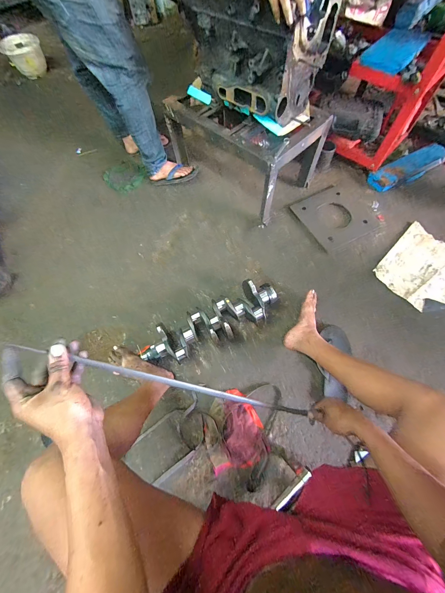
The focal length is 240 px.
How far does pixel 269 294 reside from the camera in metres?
0.866

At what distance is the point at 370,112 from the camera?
1.128 metres

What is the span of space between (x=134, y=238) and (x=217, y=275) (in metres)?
0.450

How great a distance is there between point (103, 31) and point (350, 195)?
3.951ft

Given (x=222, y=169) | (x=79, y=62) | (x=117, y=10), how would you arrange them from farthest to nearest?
1. (x=222, y=169)
2. (x=79, y=62)
3. (x=117, y=10)

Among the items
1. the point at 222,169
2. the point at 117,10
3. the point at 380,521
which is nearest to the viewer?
the point at 380,521

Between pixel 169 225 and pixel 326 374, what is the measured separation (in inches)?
37.37

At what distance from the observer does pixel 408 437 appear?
0.512m

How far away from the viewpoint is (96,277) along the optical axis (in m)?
1.054

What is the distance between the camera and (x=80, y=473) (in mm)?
265

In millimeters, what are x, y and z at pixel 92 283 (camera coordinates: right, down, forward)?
(-573, -57, 1041)

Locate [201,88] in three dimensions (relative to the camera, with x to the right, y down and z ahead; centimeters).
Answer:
(-9.3, -90.5, 102.5)

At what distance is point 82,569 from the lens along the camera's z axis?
23.3 centimetres

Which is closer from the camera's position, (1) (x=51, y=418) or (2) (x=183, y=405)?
(1) (x=51, y=418)

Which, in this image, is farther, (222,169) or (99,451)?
(222,169)

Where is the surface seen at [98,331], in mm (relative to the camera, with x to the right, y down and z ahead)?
(-511, 143, 969)

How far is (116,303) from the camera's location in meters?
1.009

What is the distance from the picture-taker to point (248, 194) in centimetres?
122.8

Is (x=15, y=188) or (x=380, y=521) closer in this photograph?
(x=380, y=521)

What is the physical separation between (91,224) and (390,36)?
1.640 metres

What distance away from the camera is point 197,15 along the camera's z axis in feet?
2.636

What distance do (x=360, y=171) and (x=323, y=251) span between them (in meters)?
0.582

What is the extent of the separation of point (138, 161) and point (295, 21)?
994mm
